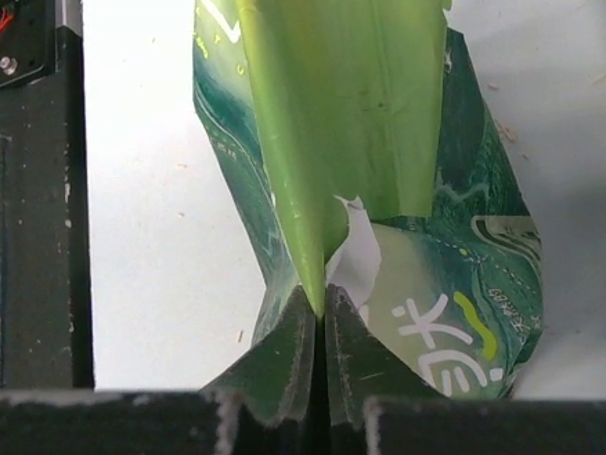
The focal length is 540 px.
pixel (375, 188) distance from lens (mm):
168
camera range to pixel (136, 73) (mm):
417
camera-to-pixel (89, 76) distance (mm):
435
spatial distance pixel (116, 270) to pixel (136, 73) (mm):
151
pixel (505, 263) or pixel (210, 262) in front:
pixel (505, 263)
